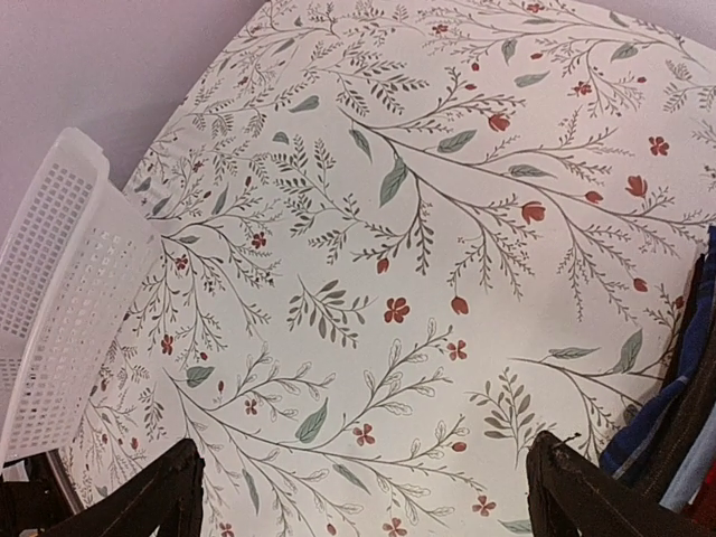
Range to the spot at (612, 276) (cm)? Answer in a sentence. Answer: Judging by eye, the spot at (612, 276) is 18.7 centimetres from the camera.
Depth estimate for the spot at (416, 327), please. (in cm) Answer in a sentence. Answer: Measured from the camera, the spot at (416, 327) is 22.5 centimetres away.
the depth at the spot at (549, 126) (cm)? Tell me briefly. Answer: The spot at (549, 126) sits 23.0 centimetres from the camera.
does the spot at (628, 93) sit further than 10 centimetres away from the lens Answer: Yes
Are the camera and the spot at (656, 310) more than 9 centimetres apart? Answer: Yes
Estimate how far from the lens the spot at (256, 137) is. (in cm) Answer in a sentence. Answer: The distance between the lens and the spot at (256, 137) is 33.8 centimetres.
Could you estimate how far the spot at (462, 35) is from the camera (cm)? Tell me briefly. Answer: The spot at (462, 35) sits 28.5 centimetres from the camera.
how far away is the spot at (656, 310) from the spot at (612, 276)
(in cm) Answer in a sentence. Answer: Measured in 3D, the distance from the spot at (612, 276) to the spot at (656, 310) is 3.4 centimetres.
